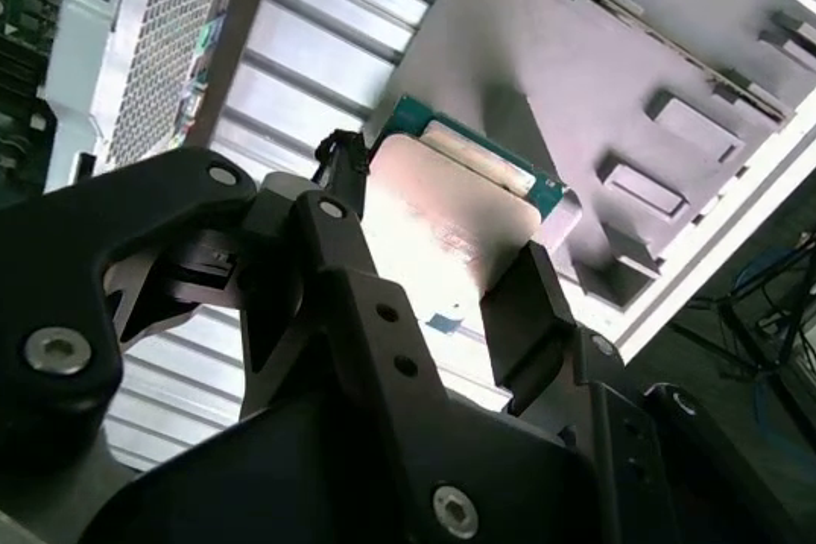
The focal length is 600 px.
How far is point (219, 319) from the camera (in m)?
0.467
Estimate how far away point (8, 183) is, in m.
0.328
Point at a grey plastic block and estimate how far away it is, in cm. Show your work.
Pixel: (672, 113)
Edge pixels: (653, 100), (734, 154)
Size in pixels = sqrt((734 - 653)^2 + (154 - 100)^2) = 97 px
Real size: about 6.0 cm
Depth = focal length * real size / size in pixels = 600 * 6.0 / 97 = 37.1 cm
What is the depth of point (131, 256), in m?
0.084
